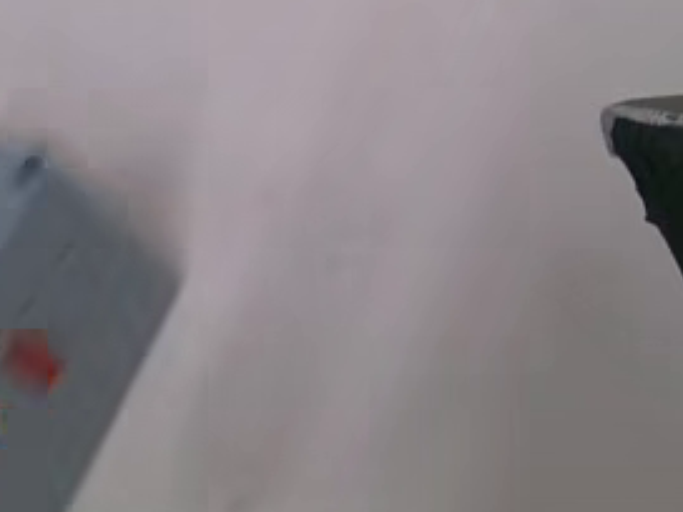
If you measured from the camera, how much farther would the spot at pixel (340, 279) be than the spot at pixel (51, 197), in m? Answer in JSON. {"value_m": 0.027}
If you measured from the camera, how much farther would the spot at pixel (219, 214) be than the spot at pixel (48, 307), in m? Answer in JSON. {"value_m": 0.034}
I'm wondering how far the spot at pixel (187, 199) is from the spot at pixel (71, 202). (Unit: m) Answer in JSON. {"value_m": 0.041}
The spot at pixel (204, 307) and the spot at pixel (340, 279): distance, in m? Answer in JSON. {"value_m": 0.029}
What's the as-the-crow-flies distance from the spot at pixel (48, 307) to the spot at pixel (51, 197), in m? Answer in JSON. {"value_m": 0.022}
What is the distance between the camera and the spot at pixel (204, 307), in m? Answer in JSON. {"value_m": 0.204}
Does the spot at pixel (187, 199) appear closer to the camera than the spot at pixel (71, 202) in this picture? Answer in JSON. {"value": false}
